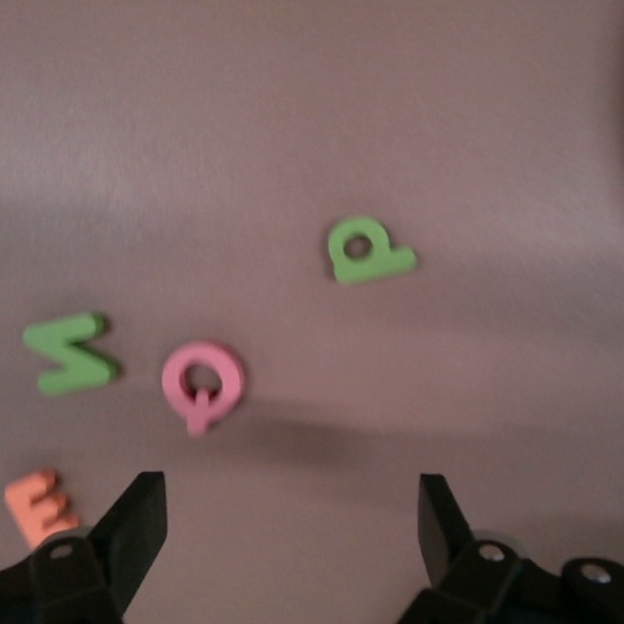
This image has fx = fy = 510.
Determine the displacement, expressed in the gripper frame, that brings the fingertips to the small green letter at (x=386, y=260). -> Right: 3.5 cm, then up: 8.1 cm, then forward: 4.2 cm.
